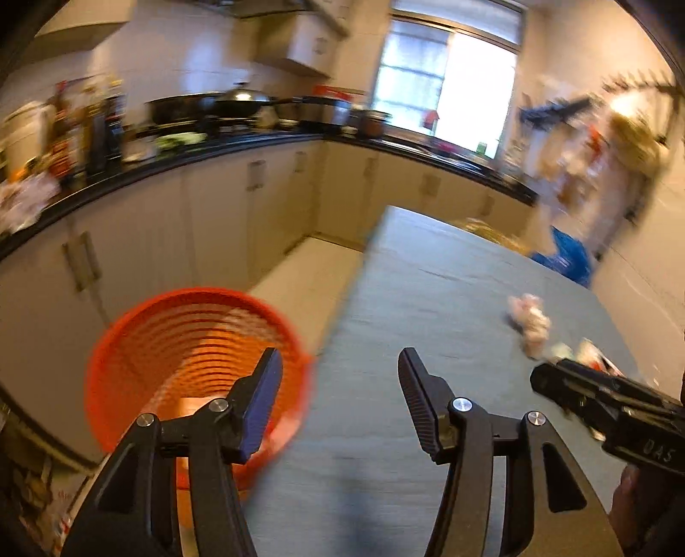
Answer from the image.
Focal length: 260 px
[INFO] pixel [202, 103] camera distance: 0.70 meters
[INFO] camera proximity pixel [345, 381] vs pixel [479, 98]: pixel [345, 381]
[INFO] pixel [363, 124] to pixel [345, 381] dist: 1.96 meters
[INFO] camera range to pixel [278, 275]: 1.51 meters
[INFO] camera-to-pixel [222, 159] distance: 0.77 meters
